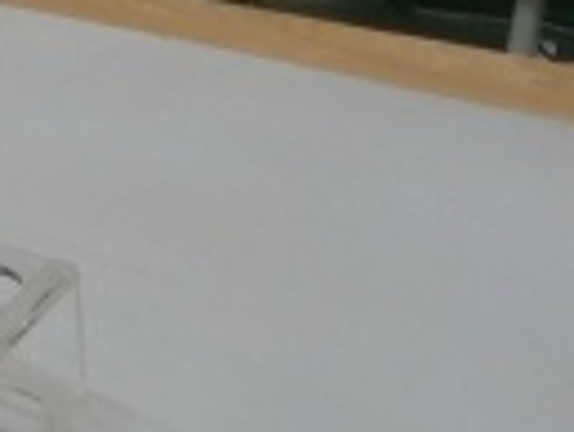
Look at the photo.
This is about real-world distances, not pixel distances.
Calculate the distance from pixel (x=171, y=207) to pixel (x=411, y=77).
Approximately 187 millimetres.

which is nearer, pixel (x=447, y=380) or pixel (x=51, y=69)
Pixel (x=447, y=380) is closest.

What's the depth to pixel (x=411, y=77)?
Close to 504 millimetres.

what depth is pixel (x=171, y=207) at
361 millimetres.

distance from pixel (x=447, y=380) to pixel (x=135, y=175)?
My estimate is 145 millimetres.

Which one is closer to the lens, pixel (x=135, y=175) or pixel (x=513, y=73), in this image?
It looks like pixel (x=135, y=175) is nearer.

